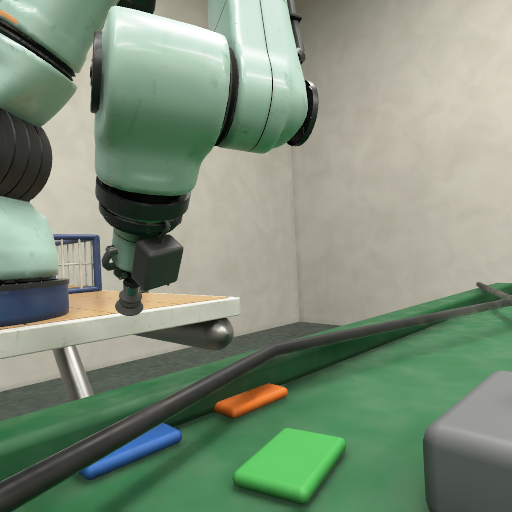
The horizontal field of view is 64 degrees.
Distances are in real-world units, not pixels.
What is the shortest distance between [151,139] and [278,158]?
6045 millimetres

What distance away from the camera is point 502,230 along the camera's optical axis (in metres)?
4.371

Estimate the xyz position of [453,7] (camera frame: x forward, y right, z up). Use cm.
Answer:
(464.3, 224.0, 281.9)

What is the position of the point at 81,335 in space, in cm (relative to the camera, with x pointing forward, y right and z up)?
(42.3, -18.0, -8.2)

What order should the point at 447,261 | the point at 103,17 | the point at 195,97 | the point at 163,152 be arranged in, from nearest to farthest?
the point at 195,97 < the point at 163,152 < the point at 103,17 < the point at 447,261

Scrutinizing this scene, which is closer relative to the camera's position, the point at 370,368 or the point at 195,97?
the point at 195,97

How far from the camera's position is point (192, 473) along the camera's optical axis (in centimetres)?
31.9

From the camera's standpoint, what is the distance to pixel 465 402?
0.279 metres

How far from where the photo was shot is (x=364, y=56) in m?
5.433

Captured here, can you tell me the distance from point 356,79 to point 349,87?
13.3 cm

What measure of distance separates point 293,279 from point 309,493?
6.032 m

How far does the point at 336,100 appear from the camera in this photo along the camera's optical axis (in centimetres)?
575.5

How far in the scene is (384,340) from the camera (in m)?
0.711

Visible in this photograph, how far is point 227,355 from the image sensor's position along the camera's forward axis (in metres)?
4.349

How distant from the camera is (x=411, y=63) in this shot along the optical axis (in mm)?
4998

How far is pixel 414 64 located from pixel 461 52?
0.537 metres

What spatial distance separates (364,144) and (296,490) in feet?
18.502

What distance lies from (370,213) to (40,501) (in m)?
5.469

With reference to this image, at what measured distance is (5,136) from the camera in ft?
1.345

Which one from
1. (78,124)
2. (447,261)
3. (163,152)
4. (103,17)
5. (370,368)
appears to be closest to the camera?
(163,152)

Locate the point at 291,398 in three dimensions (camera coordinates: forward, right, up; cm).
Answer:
(47.5, 4.1, -16.5)

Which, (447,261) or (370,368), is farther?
(447,261)

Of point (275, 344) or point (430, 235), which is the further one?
point (430, 235)
